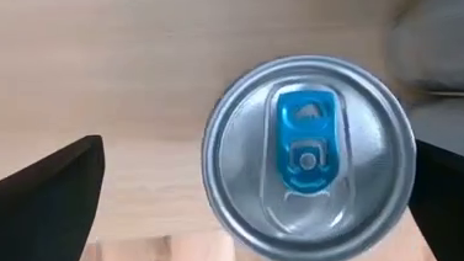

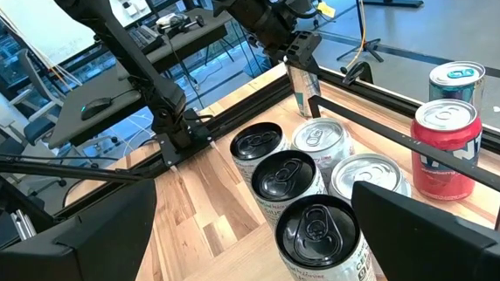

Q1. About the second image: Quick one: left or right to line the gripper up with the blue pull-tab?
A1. Right

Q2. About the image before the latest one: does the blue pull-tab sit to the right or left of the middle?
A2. Right

